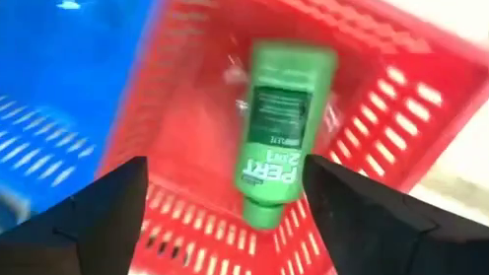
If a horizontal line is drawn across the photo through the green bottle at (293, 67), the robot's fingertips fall below it.
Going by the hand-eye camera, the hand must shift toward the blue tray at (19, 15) up.
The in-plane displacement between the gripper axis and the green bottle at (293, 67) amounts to 1 inch to the right and 1 inch up.
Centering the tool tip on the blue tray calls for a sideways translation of 5 inches to the left.
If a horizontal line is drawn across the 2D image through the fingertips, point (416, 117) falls above it.
